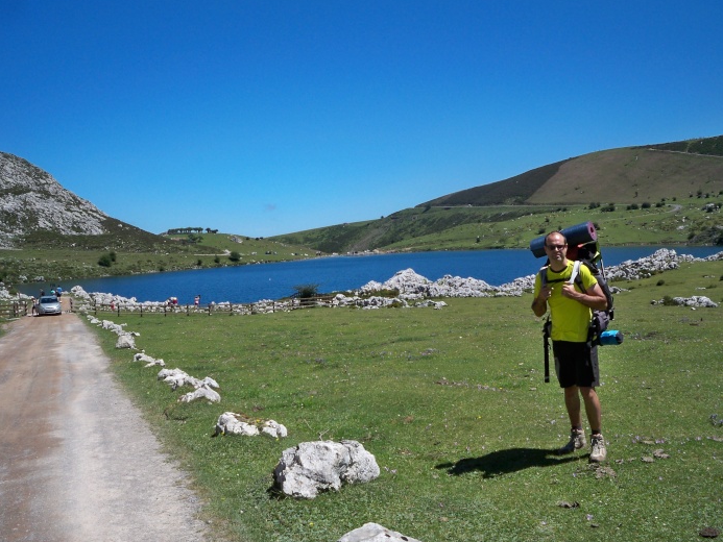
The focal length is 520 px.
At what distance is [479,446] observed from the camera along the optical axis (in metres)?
11.2

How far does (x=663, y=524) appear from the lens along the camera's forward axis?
23.1 feet

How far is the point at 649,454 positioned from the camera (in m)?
9.54

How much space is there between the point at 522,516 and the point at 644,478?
95.4 inches

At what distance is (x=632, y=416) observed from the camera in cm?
1226

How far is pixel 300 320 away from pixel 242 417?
112ft

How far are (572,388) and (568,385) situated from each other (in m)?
0.10

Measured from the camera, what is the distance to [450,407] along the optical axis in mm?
14698

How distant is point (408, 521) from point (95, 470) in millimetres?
7309

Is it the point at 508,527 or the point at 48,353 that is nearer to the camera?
the point at 508,527

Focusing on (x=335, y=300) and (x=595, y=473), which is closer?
(x=595, y=473)

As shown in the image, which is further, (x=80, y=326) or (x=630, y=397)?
(x=80, y=326)

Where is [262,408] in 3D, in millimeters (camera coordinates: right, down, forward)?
(-3114, 4336, 16546)

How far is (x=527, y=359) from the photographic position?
21.6 m

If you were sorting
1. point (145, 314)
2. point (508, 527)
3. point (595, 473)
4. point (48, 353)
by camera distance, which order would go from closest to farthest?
point (508, 527) → point (595, 473) → point (48, 353) → point (145, 314)

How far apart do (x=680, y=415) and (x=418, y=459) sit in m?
6.49

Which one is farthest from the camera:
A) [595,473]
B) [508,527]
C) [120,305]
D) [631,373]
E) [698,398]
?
[120,305]

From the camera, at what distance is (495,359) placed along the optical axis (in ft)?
72.6

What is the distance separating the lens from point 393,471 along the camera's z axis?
10199 millimetres

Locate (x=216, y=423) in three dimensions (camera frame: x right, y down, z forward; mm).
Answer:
(-3864, 4092, 14066)

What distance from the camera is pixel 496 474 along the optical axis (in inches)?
373

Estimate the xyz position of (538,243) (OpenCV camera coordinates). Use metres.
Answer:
(3.62, -0.56, 10.51)

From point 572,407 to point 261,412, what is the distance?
31.6ft
